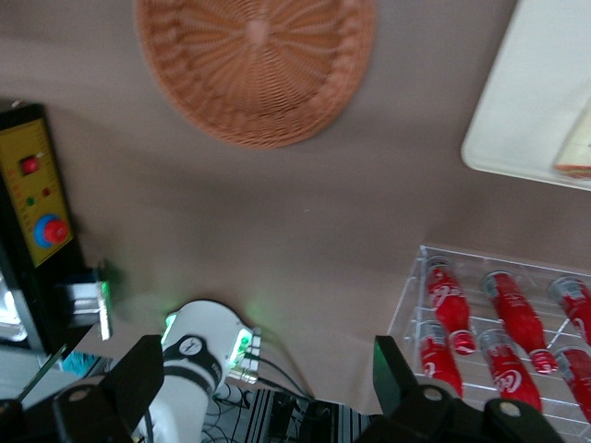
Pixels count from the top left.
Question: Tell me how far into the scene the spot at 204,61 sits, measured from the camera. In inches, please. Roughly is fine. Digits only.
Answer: 20

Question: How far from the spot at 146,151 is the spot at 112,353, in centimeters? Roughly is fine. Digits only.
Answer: 56

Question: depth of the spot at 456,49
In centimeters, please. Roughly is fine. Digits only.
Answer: 46

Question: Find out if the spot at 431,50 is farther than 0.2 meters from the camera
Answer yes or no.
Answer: Yes

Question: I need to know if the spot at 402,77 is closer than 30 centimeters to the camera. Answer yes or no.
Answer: No

